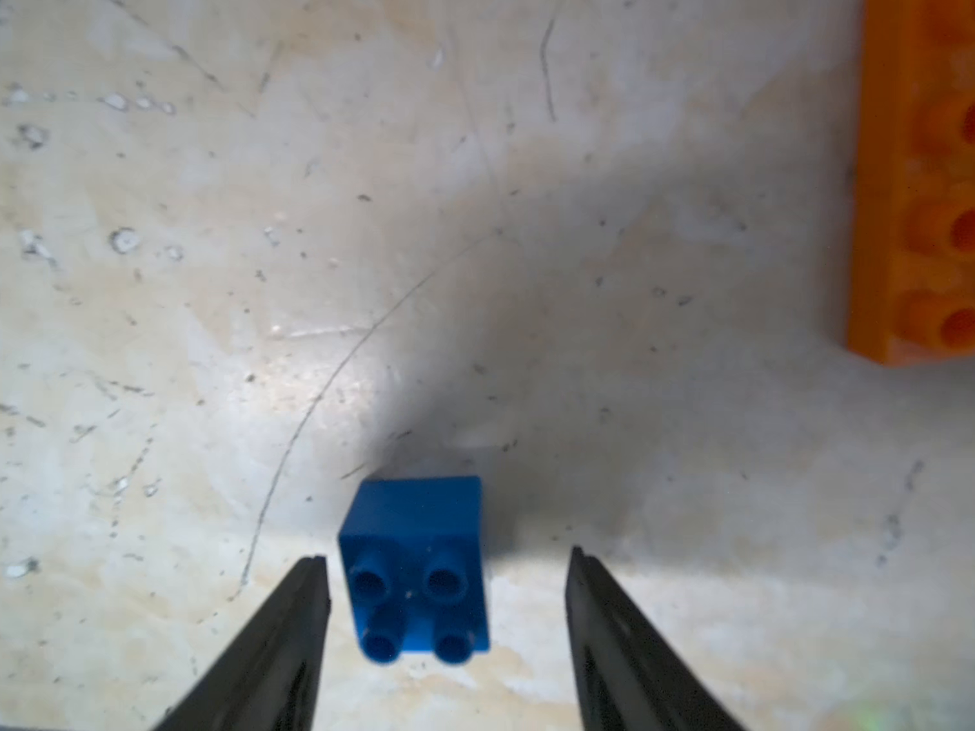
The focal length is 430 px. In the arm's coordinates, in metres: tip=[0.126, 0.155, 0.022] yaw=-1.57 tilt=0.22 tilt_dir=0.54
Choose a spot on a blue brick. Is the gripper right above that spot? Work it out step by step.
Blue brick: at (415, 570)
Where the gripper would land: (434, 582)
Offset right in the image ≈ -0.003 m
Offset up in the image ≈ 0.009 m
Image right, in the arm's axes = (cos(yaw), sin(yaw)) = (cos(-1.57), sin(-1.57)) = (0.001, -1.000)
Image up, in the arm's axes = (-sin(yaw), cos(yaw)) = (1.000, 0.001)
Move = offset right · image right + offset up · image up = -0.003 · (0.001, -1.000) + 0.009 · (1.000, 0.001) = (0.009, 0.003) m
Goal = tip + move = (0.126, 0.155) + (0.009, 0.003) = (0.135, 0.158) m
Distance to move = √(0.009² + 0.003²) = 0.009 m
Lined up (within 0.02 m)? 0.009 < 0.02, so yes
